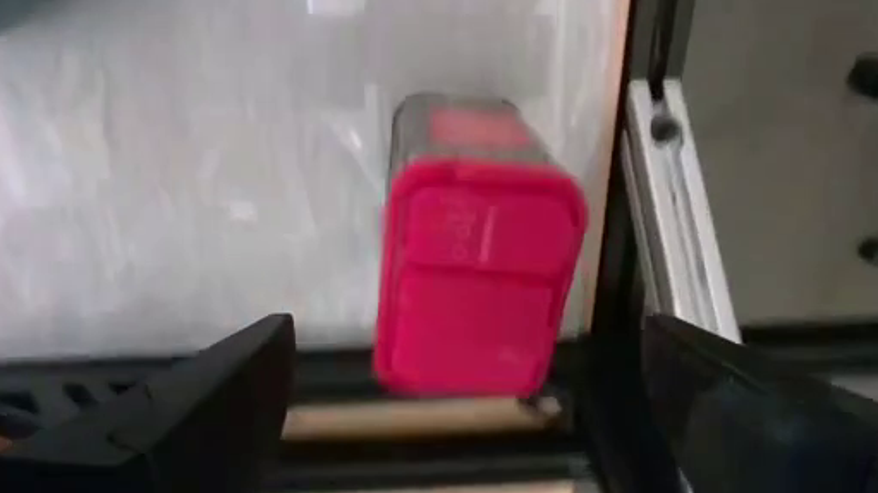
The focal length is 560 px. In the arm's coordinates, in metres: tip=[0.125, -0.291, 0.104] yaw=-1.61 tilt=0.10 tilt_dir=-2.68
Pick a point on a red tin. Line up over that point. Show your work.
Red tin: pixel (475, 277)
Going straight down, the gripper lands at: (457, 262)
Error right in the image ≈ 0.005 m
Error up in the image ≈ -0.005 m
Image right, in the arm's axes = (cos(yaw), sin(yaw)) = (cos(-1.61), sin(-1.61)) = (-0.039, -0.999)
Image up, in the arm's axes = (-sin(yaw), cos(yaw)) = (0.999, -0.039)
Move = error right × image right + error up × image up = 0.005 × (-0.039, -0.999) + (-0.005) × (0.999, -0.039) = (-0.005, -0.005) m
Goal = tip + move = (0.125, -0.291) + (-0.005, -0.005) = (0.120, -0.296) m
Distance to move = √((-0.005)² + (-0.005)²) = 0.007 m
Lined up already (within 0.02 m)? 0.007 < 0.02, so yes
